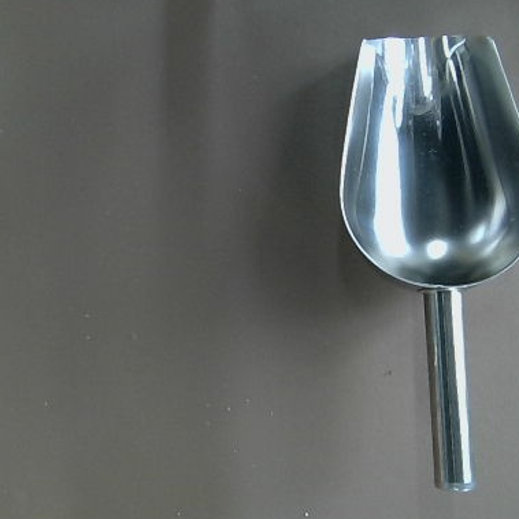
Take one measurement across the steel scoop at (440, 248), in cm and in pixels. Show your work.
Actual size ≈ 23.2 cm
Edge pixels: (440, 36), (440, 488)
Size in pixels = 488 − 36 = 452 px
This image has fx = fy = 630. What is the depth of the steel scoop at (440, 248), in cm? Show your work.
Distance from the camera = focal length × actual size / size in pixels = 630 × 23.2 / 452 = 32.3 cm
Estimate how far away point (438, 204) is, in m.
0.327
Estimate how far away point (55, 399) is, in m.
0.353
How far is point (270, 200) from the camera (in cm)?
35.3
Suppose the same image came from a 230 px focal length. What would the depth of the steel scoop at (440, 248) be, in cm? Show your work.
Distance from the camera = focal length × actual size / size in pixels = 230 × 23.2 / 452 = 11.8 cm
